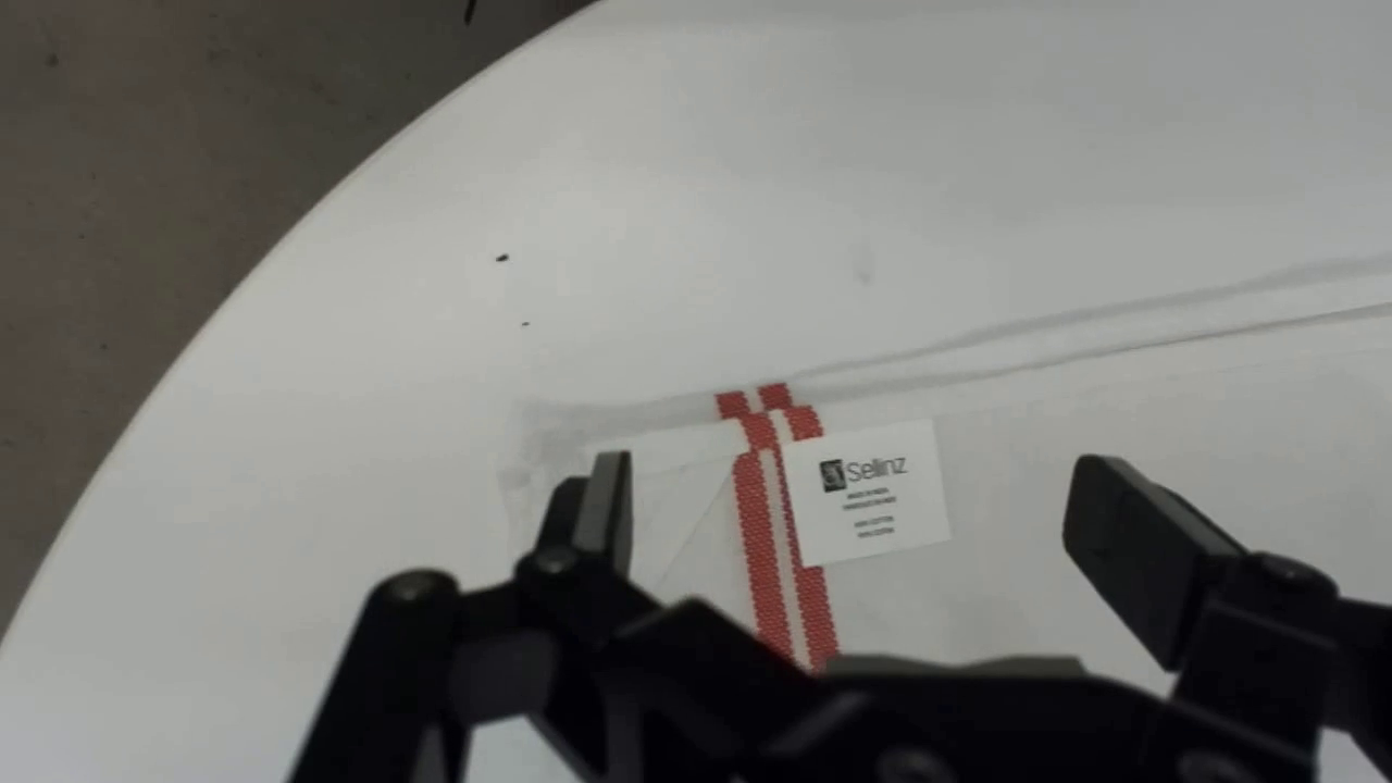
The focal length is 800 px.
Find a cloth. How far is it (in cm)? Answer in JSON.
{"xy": [1001, 586], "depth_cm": 26.6}
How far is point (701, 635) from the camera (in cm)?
9.4
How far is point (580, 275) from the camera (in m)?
0.265
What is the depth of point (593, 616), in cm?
10.5
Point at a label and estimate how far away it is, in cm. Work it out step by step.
Position in the image: (870, 494)
Opposite edges: (793, 506), (941, 478)
Apparent size = √((941 - 793)² + (506 - 478)²) = 151 px
Actual size ≈ 5.1 cm
Distance from the camera = focal length × actual size / apparent size = 800 × 5.1 / 151 = 27.0 cm
